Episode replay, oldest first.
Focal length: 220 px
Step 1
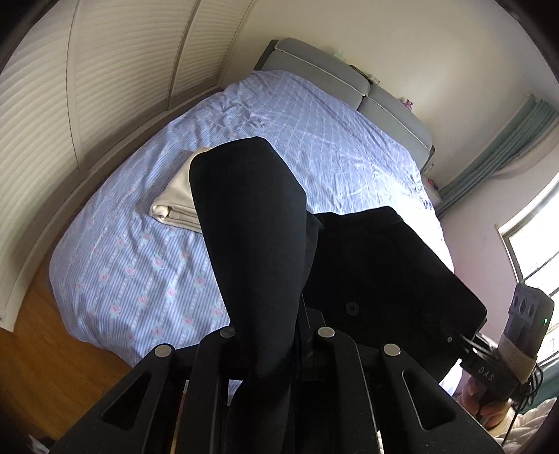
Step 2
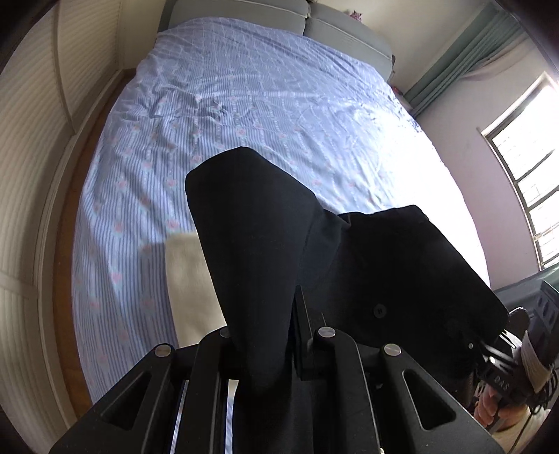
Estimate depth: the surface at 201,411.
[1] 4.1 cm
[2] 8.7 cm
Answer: 1
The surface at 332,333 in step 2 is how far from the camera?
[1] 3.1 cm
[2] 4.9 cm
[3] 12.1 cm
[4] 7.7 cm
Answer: 4
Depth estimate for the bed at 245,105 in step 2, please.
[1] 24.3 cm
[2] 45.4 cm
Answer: 2
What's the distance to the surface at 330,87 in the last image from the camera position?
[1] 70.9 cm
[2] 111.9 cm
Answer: 1
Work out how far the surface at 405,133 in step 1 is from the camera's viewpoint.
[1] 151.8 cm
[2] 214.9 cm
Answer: 1
